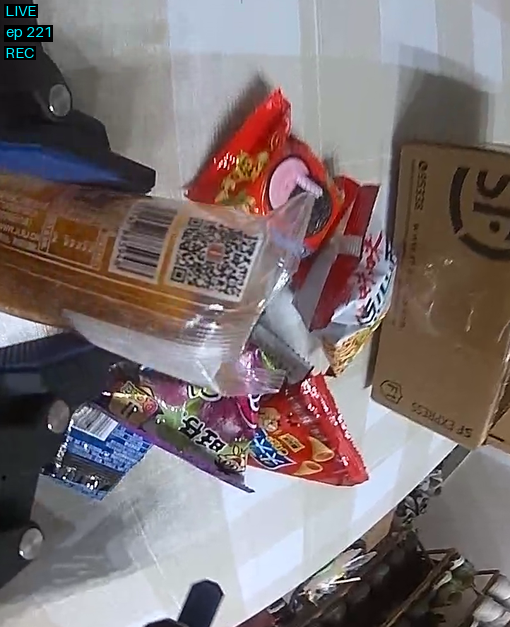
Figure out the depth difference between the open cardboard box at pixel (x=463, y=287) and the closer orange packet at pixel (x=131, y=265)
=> ~8.0 inches
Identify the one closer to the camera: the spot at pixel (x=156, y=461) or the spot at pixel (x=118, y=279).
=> The spot at pixel (x=118, y=279)
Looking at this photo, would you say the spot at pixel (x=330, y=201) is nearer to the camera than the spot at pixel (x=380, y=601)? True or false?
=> True
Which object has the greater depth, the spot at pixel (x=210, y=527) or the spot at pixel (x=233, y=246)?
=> The spot at pixel (x=210, y=527)
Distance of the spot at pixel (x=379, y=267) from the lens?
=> ~9.8 inches
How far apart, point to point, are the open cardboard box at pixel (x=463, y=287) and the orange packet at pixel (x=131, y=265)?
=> ~10.9 inches
